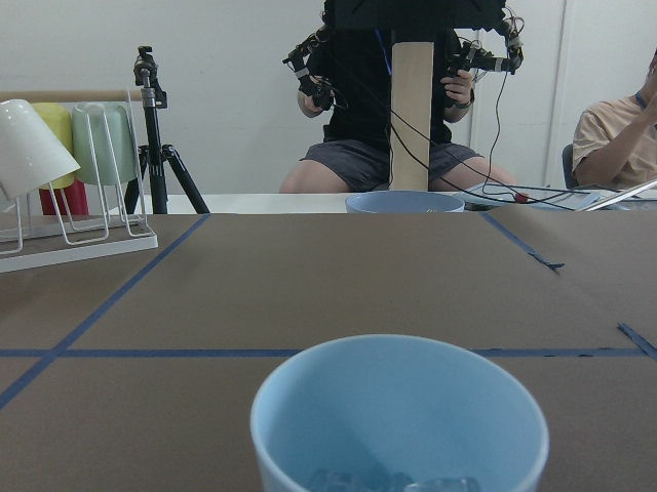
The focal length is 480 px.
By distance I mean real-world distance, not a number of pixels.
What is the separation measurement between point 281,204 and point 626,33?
219.9cm

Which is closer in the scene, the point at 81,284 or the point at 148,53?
the point at 81,284

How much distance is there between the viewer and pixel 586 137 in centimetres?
172.8

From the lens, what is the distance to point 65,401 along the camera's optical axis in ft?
0.894

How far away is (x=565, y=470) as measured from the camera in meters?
0.216

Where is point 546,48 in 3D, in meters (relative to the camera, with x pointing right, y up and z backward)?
(1.099, 1.013, -2.407)

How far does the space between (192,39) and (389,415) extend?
2.543 m

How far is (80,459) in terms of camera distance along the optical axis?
22.8 cm

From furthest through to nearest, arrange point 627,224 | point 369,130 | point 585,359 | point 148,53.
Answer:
point 369,130, point 148,53, point 627,224, point 585,359

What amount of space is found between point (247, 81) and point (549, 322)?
2.319 meters

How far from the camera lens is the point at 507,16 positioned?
4.388 feet

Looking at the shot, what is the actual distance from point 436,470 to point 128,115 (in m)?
0.528

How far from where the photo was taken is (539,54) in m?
2.415

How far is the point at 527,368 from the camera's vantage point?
0.299m

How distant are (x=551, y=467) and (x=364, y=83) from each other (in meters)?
1.393

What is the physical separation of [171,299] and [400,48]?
3.293ft

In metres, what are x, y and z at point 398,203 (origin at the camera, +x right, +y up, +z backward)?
(0.127, 0.083, -0.871)

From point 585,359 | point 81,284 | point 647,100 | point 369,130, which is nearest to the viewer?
point 585,359

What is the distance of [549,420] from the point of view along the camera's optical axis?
0.250m

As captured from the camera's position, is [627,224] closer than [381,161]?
Yes

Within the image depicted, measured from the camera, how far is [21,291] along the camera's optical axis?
432 millimetres

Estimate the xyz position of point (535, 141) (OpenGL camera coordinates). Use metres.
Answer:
(1.101, 0.572, -2.549)

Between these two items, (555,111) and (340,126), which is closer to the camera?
(340,126)
